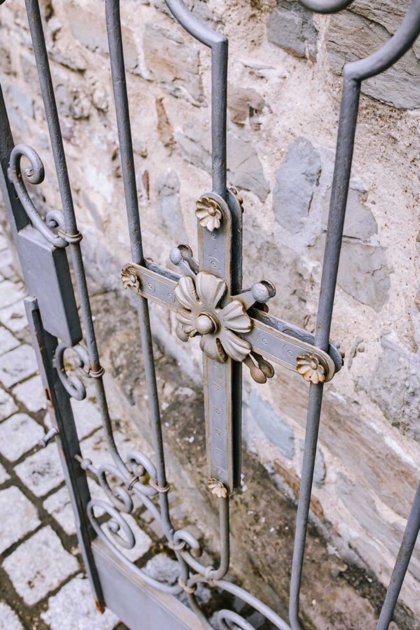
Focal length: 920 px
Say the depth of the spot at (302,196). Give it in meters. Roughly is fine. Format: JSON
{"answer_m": 1.5}
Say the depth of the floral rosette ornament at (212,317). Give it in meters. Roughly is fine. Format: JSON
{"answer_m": 1.1}
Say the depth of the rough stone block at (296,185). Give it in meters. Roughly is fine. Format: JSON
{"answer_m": 1.5}
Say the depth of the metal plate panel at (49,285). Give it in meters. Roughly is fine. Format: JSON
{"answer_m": 1.4}
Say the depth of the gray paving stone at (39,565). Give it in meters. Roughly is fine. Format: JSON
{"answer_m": 2.0}
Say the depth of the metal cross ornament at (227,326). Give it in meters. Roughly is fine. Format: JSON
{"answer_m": 1.1}
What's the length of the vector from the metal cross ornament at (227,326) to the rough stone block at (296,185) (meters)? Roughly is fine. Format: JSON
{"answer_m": 0.5}
